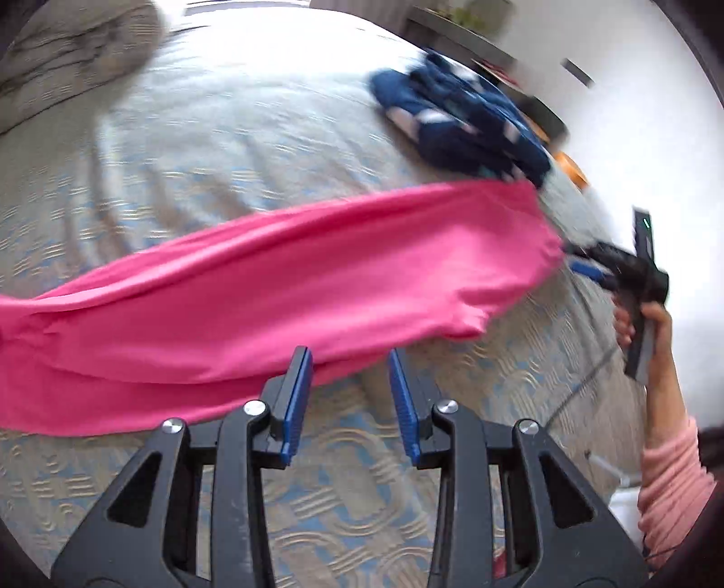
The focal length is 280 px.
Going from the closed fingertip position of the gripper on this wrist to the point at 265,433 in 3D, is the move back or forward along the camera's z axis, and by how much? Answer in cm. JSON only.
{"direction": "back", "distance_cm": 6.1}

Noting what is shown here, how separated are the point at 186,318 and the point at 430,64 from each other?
0.41 m

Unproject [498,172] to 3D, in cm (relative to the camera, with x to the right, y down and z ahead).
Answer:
(20.8, -16.0, 32.9)

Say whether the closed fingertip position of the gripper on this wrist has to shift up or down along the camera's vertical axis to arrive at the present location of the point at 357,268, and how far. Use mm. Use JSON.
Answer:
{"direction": "up", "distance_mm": 50}

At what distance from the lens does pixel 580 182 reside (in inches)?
46.75

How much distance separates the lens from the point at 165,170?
0.24 meters

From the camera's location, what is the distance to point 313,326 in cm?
19.6

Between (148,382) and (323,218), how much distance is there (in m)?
0.19

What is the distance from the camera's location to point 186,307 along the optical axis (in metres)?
0.18

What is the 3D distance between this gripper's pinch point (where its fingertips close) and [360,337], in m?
0.06

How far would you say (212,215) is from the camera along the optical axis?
0.740 ft

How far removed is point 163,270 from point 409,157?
31.5 cm

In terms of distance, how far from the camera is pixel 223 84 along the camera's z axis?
13.18 inches

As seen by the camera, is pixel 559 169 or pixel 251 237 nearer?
pixel 251 237

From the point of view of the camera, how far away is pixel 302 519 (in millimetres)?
139

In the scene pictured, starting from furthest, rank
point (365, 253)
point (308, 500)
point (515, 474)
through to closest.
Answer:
1. point (365, 253)
2. point (308, 500)
3. point (515, 474)

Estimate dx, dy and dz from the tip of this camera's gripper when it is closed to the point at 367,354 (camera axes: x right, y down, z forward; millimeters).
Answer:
(12, 13, 60)

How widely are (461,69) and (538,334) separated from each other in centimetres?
39.4

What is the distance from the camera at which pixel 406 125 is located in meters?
0.30

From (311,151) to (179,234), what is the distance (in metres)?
0.18

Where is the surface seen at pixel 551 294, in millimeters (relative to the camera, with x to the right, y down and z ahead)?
(273, 11, 307)

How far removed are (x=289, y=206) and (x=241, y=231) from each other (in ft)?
0.18

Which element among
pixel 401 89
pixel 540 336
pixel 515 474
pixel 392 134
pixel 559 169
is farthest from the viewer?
pixel 559 169

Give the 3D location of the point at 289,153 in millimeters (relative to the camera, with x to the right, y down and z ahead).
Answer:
(-69, -151, 286)

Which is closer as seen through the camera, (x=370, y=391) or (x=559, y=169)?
(x=370, y=391)

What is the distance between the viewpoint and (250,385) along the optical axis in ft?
0.56

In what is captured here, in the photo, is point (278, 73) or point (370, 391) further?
point (278, 73)
